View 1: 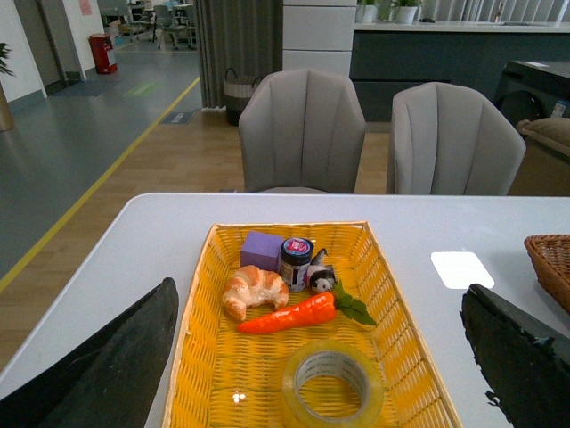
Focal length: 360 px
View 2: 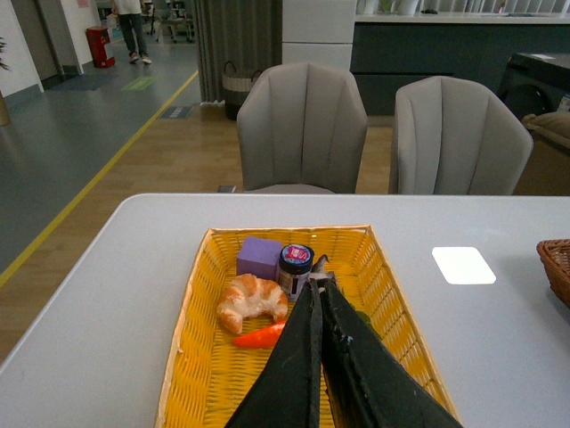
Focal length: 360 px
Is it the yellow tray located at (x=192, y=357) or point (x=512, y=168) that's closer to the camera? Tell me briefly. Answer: the yellow tray located at (x=192, y=357)
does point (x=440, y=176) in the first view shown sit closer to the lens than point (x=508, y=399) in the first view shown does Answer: No
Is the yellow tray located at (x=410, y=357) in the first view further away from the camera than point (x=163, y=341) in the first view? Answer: Yes
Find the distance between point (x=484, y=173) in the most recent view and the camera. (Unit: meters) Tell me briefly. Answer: 1.170 m.
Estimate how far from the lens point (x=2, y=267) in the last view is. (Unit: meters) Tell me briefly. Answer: Close to 1.634 m.
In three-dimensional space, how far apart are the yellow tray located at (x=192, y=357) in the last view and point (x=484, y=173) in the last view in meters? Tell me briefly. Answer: About 1.129 m apart.
